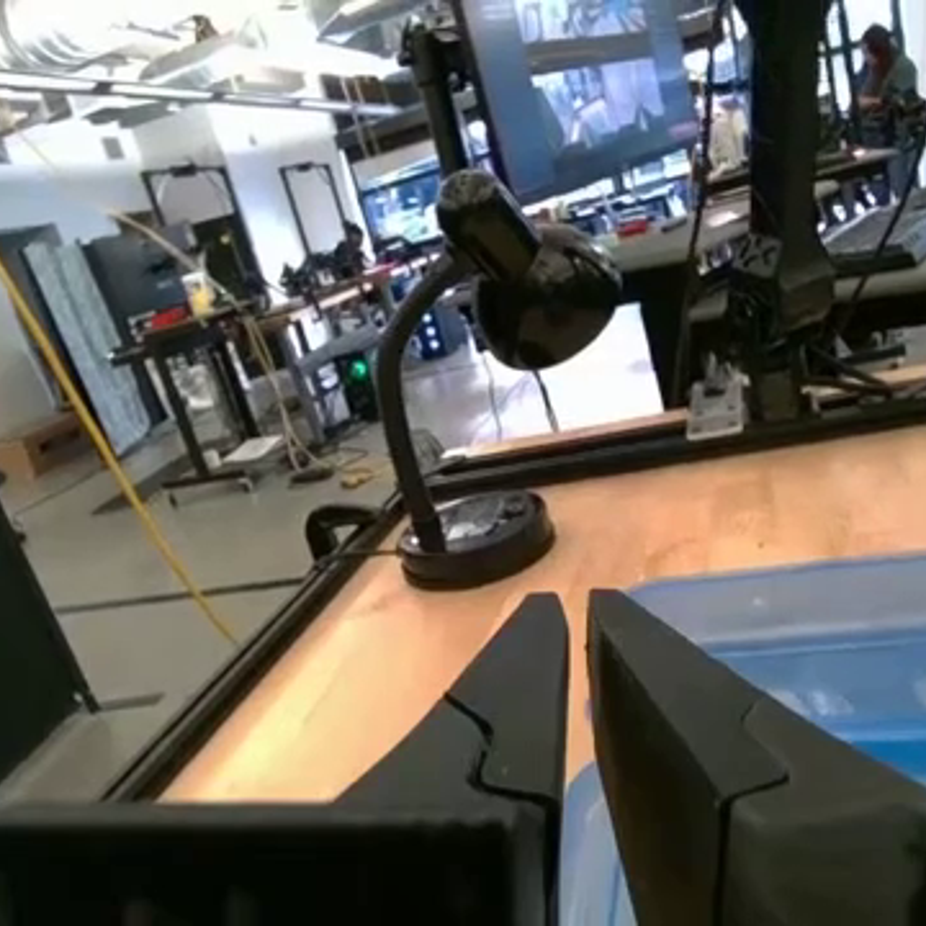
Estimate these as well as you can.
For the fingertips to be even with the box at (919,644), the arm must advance 26.7 centimetres.
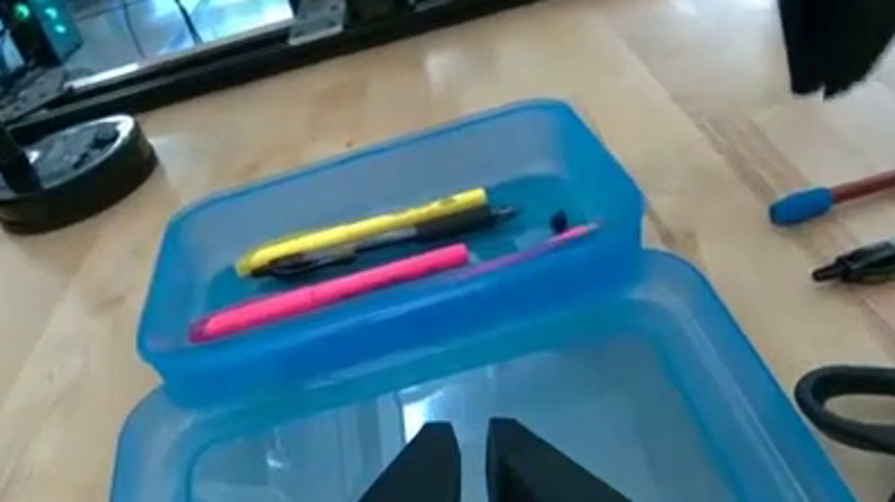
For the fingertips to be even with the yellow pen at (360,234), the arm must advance 27.5 centimetres.
